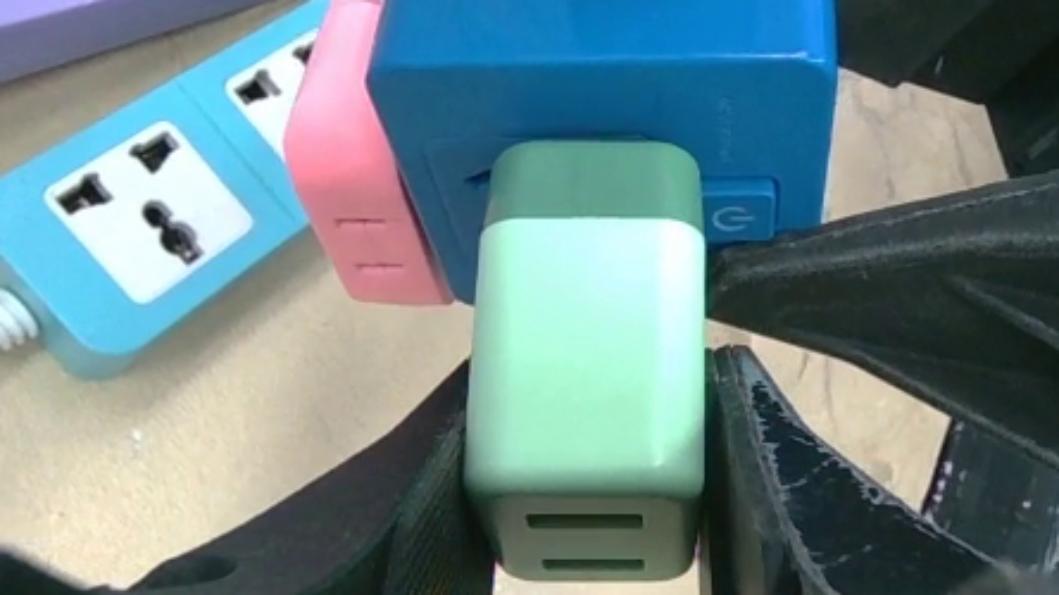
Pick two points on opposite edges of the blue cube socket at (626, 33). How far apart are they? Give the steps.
Physical span ≈ 5.6 cm
Endpoints: (372, 55), (835, 16)
Apparent span = √((835 − 372)² + (55 − 16)²) = 465 px
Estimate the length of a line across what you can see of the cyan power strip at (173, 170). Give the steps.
Physical span ≈ 4.8 cm
Endpoints: (135, 103), (235, 278)
Apparent span = √((235 − 135)² + (278 − 103)²) = 202 px
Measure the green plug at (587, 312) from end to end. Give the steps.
Physical span ≈ 5.3 cm
Endpoints: (582, 580), (591, 142)
Apparent span = √((591 − 582)² + (580 − 142)²) = 438 px
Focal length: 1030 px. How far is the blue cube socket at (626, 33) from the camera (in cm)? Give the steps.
Distance = focal length × physical span ÷ apparent span = 1030 × 5.6 ÷ 465 = 12.4 cm
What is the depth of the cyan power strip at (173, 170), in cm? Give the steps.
Distance = focal length × physical span ÷ apparent span = 1030 × 4.8 ÷ 202 = 24.5 cm
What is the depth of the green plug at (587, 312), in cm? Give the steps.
Distance = focal length × physical span ÷ apparent span = 1030 × 5.3 ÷ 438 = 12.5 cm
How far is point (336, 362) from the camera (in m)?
0.283
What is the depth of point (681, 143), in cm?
13.1
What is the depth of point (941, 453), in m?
0.410
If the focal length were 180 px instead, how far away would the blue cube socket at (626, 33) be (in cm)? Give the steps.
Distance = focal length × physical span ÷ apparent span = 180 × 5.6 ÷ 465 = 2.2 cm
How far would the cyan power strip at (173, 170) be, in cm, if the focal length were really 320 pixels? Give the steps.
Distance = focal length × physical span ÷ apparent span = 320 × 4.8 ÷ 202 = 7.6 cm
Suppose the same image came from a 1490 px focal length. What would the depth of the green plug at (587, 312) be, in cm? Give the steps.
Distance = focal length × physical span ÷ apparent span = 1490 × 5.3 ÷ 438 = 18.0 cm
